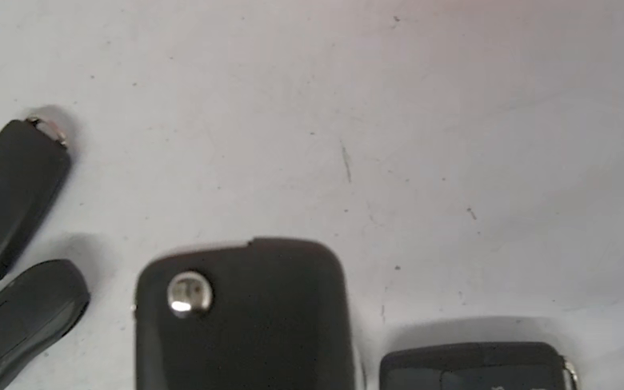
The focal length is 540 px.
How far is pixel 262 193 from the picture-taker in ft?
0.739

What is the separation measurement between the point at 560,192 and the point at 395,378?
9.4 cm

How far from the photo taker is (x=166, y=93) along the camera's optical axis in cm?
23.6

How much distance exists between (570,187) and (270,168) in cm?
11.7

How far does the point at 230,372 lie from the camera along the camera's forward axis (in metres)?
0.077

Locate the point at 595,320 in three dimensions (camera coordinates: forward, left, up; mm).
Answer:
(209, -105, -45)

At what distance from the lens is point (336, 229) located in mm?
221

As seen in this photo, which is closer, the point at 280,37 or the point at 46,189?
the point at 46,189

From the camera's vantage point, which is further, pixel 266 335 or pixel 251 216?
pixel 251 216

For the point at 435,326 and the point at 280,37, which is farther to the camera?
the point at 280,37

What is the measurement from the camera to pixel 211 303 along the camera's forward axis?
7.8 cm

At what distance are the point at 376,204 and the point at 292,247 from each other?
5.56 inches

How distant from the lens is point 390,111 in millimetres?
230

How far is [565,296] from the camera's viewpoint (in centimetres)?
21.2

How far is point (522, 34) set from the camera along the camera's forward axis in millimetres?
234

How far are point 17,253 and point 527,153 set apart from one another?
213mm

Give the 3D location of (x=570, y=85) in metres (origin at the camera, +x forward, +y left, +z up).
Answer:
(0.228, -0.100, 0.038)
